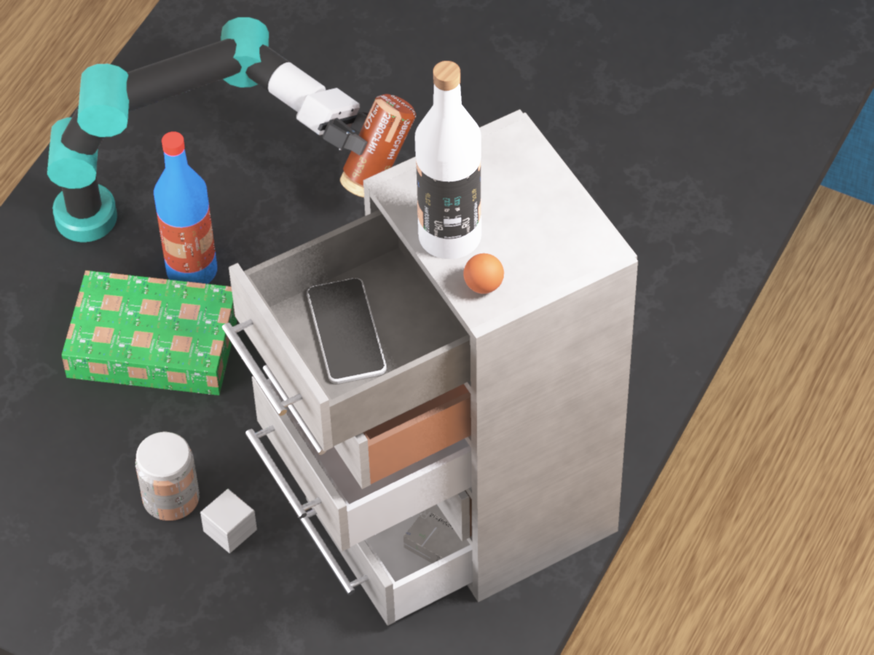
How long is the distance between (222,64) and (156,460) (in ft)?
2.108

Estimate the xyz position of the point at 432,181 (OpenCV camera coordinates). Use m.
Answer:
(-0.006, -0.170, 3.149)

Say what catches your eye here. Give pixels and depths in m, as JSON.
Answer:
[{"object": "block", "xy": [229, 520], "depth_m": 3.721}, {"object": "bottle", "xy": [184, 217], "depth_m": 3.881}]

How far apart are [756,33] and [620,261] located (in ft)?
3.768

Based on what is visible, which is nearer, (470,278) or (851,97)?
(470,278)

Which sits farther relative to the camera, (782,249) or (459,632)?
(782,249)

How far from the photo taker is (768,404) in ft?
15.310

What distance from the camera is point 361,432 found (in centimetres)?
326.3

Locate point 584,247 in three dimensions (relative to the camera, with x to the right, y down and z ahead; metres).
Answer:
(0.179, -0.097, 3.270)

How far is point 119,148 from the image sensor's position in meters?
4.180

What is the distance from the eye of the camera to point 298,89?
13.086 feet

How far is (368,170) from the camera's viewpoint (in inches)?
155.50

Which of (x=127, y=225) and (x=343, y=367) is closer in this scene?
(x=343, y=367)

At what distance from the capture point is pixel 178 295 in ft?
12.930

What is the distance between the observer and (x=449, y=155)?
10.193 feet

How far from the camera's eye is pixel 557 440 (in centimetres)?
348.0

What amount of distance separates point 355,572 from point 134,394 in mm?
455

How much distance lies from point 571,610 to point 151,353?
71.6cm
